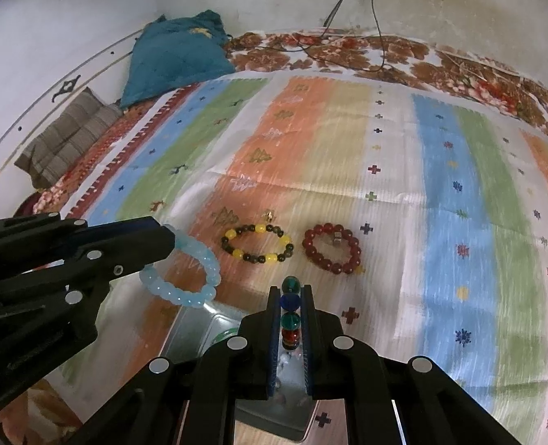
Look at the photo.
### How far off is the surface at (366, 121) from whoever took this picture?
17.4 in

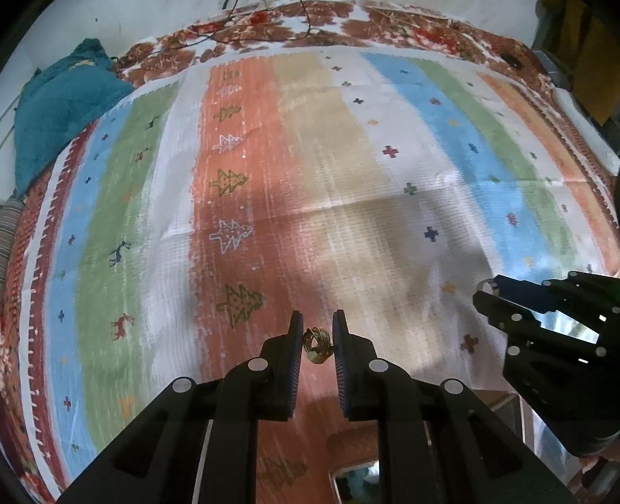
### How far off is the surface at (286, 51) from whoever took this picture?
15.5 in

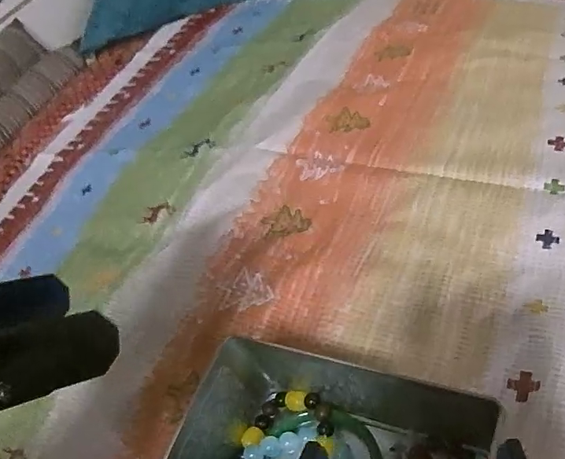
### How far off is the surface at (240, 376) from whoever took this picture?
9.8 in

